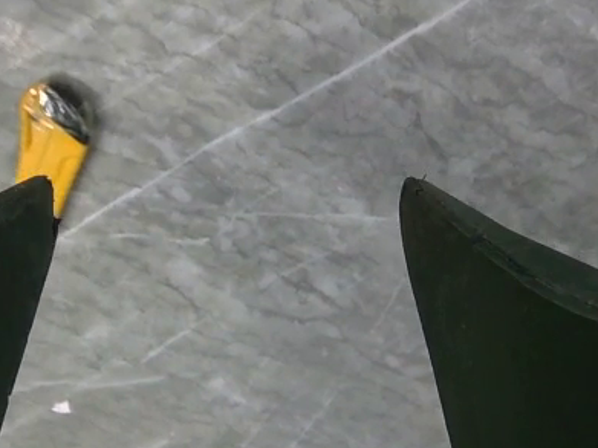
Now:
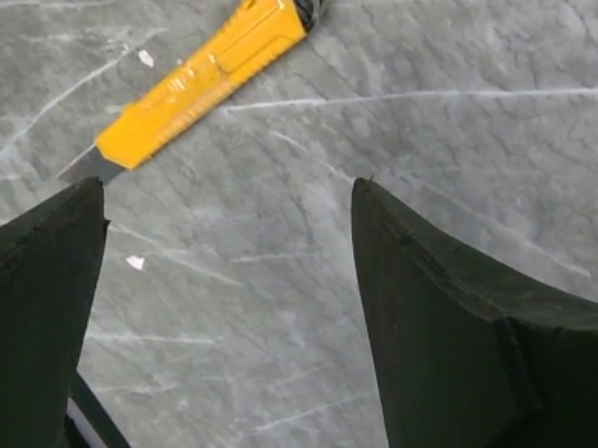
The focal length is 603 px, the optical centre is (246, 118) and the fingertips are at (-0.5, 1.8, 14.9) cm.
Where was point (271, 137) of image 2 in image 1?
[113, 240]
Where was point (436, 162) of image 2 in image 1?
[257, 192]
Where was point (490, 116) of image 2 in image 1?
[276, 134]
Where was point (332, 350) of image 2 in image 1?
[270, 392]
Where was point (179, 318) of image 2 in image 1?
[128, 436]
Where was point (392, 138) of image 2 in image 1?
[210, 191]
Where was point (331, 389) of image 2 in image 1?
[289, 425]
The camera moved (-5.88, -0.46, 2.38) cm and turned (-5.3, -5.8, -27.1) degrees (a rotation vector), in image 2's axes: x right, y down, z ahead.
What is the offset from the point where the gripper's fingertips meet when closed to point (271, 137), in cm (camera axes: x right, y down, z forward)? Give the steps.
Same point in image 1: (113, 240)
Lens distortion: small
With the camera's turn undone = (113, 240) rotated by (5.3, 5.8, 27.1) degrees = (148, 125)
Disparity in x = 148 - 271 = -123 px
Pixels from centre = 148 - 246 = -98 px
Depth = (focal length · move right - pixels from centre · move ahead) / disparity = (603 · (-5.88) - (-98) · 2.38) / (-123) = (-3545.64 - (-233.24)) / (-123) = -3312.4 / (-123) = 26.9 cm
Right of the camera = (x - centre x) · depth / focal length = (271 - 246) · 26.9 / 603 = 1.1 cm
Down from the camera = (y - centre y) · depth / focal length = (137 - 118) · 26.9 / 603 = 0.8 cm
From the fingertips = (right, down, depth) - fingertips = (1.1, 0.8, 26.9) - (-0.5, 1.8, 14.9) = (1.6, -1.0, 12.0) cm
Would the fingertips close on that exact spot? no
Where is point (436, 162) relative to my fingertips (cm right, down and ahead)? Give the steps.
Same point in image 1: (257, 192)
Lens distortion: small
With the camera's turn undone = (257, 192) rotated by (5.3, 5.8, 27.1) degrees = (294, 149)
Disparity in x = 294 - 436 = -142 px
Pixels from centre = 294 - 246 = 48 px
Depth = (focal length · move right - pixels from centre · move ahead) / disparity = (603 · (-5.88) - 48 · 2.38) / (-142) = (-3545.64 - 114.24) / (-142) = -3659.88 / (-142) = 25.8 cm
Right of the camera = (x - centre x) · depth / focal length = (436 - 246) · 25.8 / 603 = 8.1 cm
Down from the camera = (y - centre y) · depth / focal length = (162 - 118) · 25.8 / 603 = 1.9 cm
From the fingertips = (right, down, depth) - fingertips = (8.1, 1.9, 25.8) - (-0.5, 1.8, 14.9) = (8.6, 0.1, 10.9) cm
Would the fingertips close on that exact spot? no
